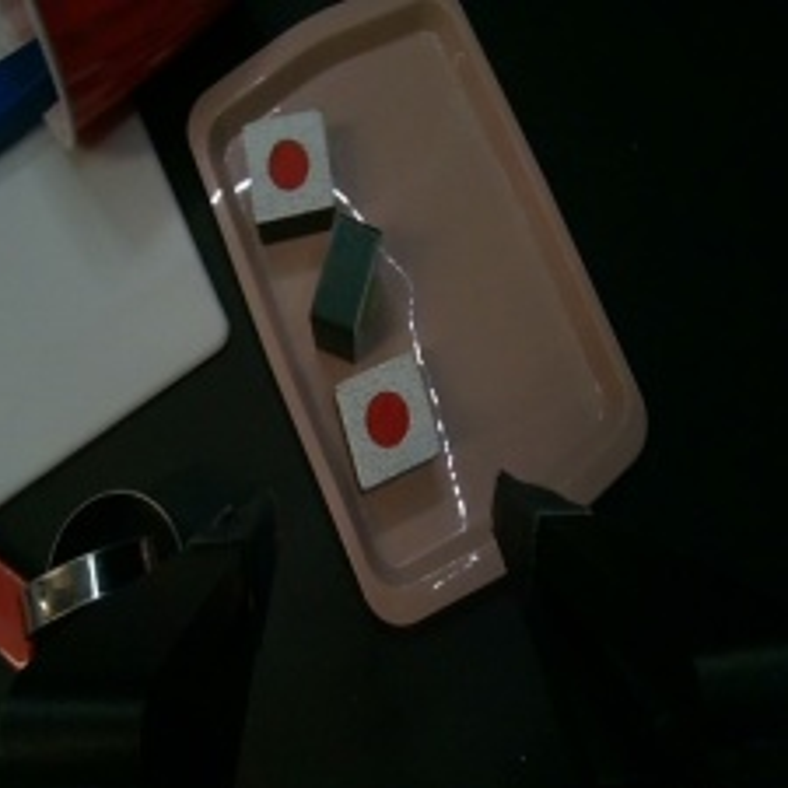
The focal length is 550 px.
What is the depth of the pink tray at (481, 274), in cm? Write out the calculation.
Physical size ≈ 15.1 cm
Edges: (272, 360), (566, 229)
Apparent size = √((566 - 272)² + (360 - 229)²) = 322 px
Depth = focal length · physical size / apparent size = 550 · 15.1 / 322 = 25.8 cm
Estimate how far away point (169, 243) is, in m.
0.261
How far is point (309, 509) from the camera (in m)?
0.250
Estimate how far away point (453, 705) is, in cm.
24.2
